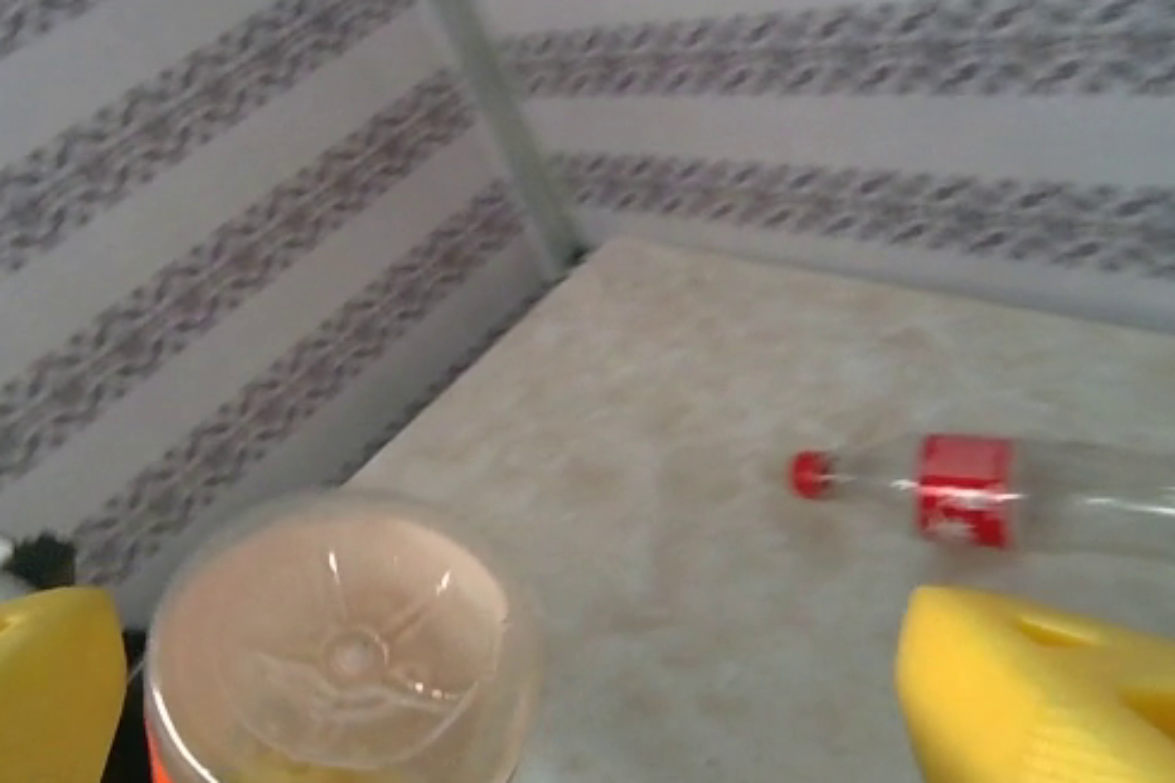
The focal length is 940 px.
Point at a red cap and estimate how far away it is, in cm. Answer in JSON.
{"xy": [810, 466], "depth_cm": 58.2}
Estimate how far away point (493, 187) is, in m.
0.99
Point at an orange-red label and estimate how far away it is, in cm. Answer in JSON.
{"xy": [966, 502], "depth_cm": 50.6}
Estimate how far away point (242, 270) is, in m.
0.82
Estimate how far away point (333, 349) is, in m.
0.90
